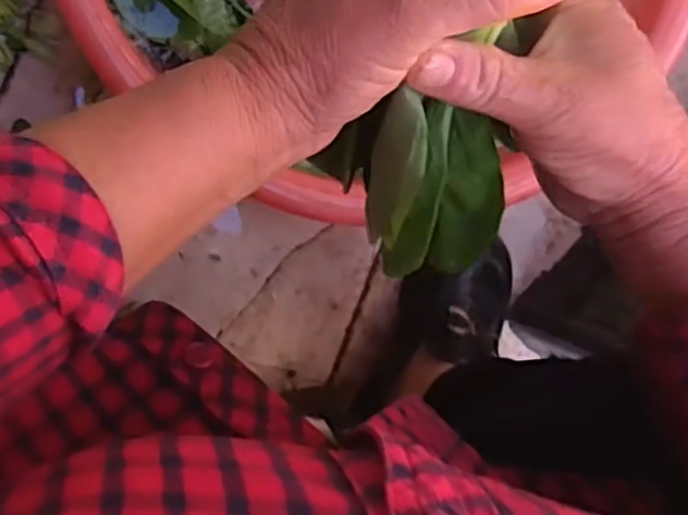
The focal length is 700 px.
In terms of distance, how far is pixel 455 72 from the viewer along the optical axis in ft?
0.851

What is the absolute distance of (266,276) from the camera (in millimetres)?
687

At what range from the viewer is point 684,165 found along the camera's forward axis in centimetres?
28.4

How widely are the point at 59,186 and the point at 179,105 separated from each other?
1.98 inches

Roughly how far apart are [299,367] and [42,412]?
1.448ft

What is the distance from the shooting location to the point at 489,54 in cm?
26.1

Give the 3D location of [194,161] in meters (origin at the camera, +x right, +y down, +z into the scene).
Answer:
(-0.051, -0.032, 0.230)

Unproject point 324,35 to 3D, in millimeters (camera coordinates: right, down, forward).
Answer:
(-7, -76, 235)

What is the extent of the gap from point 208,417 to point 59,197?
0.119 meters

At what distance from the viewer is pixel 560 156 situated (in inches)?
10.96

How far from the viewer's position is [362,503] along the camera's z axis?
189 millimetres

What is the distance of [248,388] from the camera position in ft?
0.990

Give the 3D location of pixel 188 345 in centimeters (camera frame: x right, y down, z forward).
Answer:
(-6.9, 3.7, 30.7)

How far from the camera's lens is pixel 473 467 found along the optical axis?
367mm

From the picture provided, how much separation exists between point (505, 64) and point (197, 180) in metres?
0.119

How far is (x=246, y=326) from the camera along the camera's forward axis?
0.687 m

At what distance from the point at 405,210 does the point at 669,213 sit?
9.2 cm
